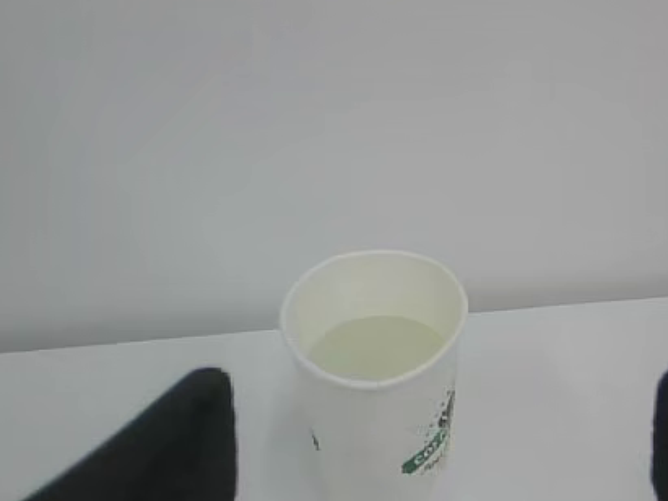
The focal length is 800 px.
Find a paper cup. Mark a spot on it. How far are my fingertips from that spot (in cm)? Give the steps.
Where the fingertips would meet: at (444, 426), depth ≈ 12.0 cm
Paper cup: at (377, 399), depth ≈ 30.5 cm
Ahead = object depth - fingertip depth = 30.5 - 12.0 = 18.5 cm
Right of the fingertips ≈ -2.2 cm
Down from the fingertips ≈ 3.8 cm
Total distance = √(ahead² + right² + down²) = √(18.5² + (-2.2)² + 3.8²) = 19.0 cm
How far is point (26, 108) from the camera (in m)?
0.431
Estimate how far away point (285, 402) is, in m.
0.458
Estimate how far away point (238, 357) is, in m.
0.495
